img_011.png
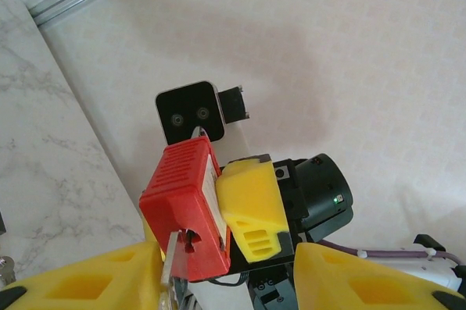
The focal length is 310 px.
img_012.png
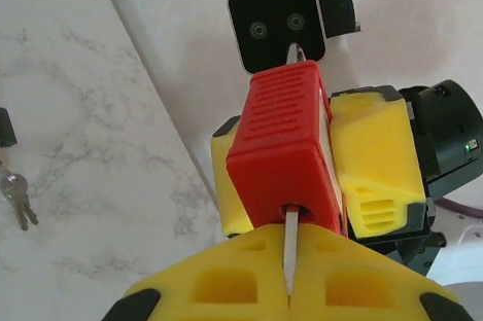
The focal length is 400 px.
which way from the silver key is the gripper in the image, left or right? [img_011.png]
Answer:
Right
